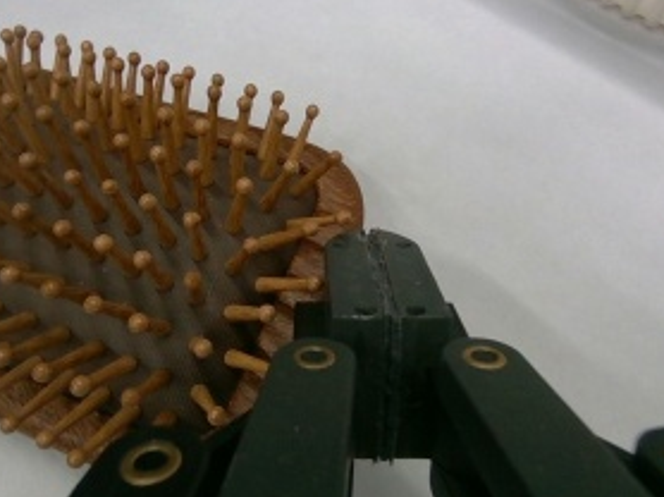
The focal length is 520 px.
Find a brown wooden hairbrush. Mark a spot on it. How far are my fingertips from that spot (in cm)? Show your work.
Where the fingertips would meet: at (362, 271), depth ≈ 11.2 cm
Brown wooden hairbrush: at (75, 228), depth ≈ 10.0 cm
Forward = object depth − fingertip depth = 10.0 − 11.2 = -1.2 cm
Right of the fingertips ≈ -5.6 cm
Down from the fingertips ≈ -0.9 cm
Straight-line distance = √(forward² + right² + down²) = √((-1.2)² + (-5.6)² + (-0.9)²) = 5.8 cm
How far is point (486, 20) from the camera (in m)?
0.165
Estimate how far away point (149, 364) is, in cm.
9.0
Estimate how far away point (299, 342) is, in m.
0.070
